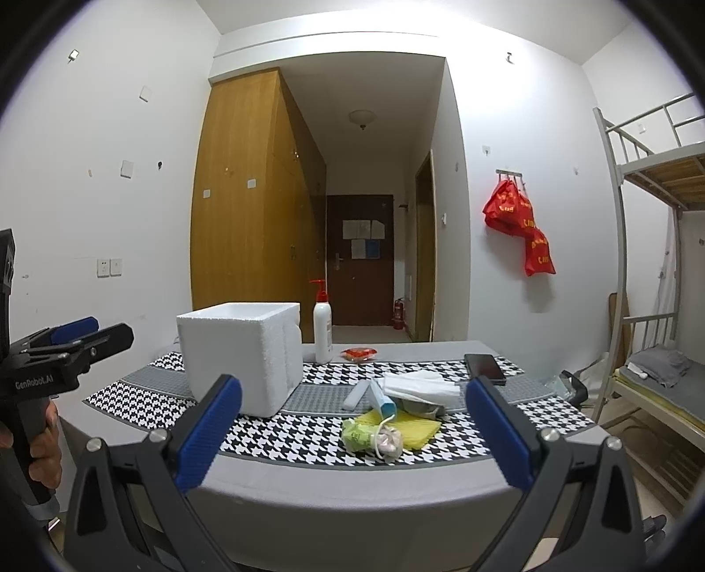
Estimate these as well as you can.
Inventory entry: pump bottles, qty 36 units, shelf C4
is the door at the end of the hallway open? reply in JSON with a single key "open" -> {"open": false}
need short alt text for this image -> Gripper view of a cluttered table in a dorm room
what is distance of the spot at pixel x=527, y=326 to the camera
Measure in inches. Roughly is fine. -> 58 inches.
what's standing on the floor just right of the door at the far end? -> It's a red fire extinguisher.
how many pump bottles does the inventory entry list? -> The entry lists 36 units.
